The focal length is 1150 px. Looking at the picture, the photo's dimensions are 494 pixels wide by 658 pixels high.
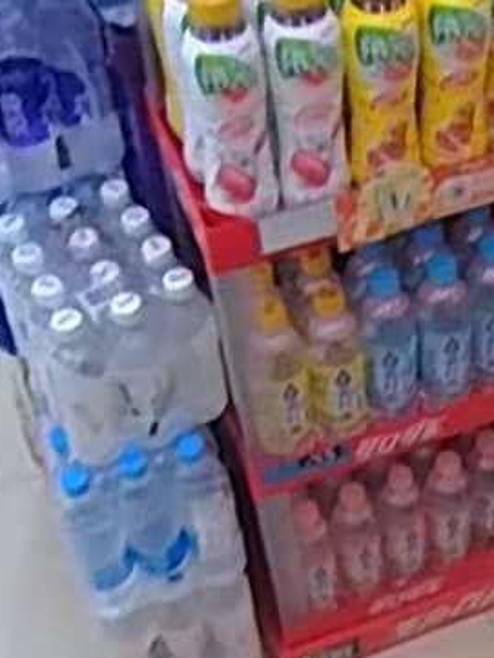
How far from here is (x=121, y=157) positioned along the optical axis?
1273 mm

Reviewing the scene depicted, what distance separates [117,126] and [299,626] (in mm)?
657

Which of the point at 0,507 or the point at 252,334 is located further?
the point at 0,507

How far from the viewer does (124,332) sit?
44.42 inches

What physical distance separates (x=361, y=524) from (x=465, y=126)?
0.56 m

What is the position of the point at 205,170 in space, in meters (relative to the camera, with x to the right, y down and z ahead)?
(-0.035, -0.137, 1.006)

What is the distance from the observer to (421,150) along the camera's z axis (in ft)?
3.30

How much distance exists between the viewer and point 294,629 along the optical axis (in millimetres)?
1443

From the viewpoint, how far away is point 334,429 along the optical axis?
122.2cm

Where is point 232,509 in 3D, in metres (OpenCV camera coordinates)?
(-0.016, 0.200, 1.271)

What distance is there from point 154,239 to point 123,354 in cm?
12.8

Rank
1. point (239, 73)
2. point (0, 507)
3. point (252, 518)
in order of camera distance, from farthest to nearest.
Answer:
point (0, 507), point (252, 518), point (239, 73)

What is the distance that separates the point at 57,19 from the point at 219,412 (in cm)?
43.1

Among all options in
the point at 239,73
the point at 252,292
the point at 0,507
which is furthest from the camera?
the point at 0,507

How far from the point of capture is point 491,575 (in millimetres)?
1500

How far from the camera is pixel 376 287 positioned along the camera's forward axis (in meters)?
1.17

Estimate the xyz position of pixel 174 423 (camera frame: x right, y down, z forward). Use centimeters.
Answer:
(-7.5, 9.9, 120.0)

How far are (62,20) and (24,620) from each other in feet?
3.00

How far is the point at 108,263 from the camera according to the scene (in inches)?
45.14

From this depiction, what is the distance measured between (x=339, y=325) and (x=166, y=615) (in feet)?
1.45

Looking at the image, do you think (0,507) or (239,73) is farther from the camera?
(0,507)

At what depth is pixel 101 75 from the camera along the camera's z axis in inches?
47.27

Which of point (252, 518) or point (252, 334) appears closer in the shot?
point (252, 334)
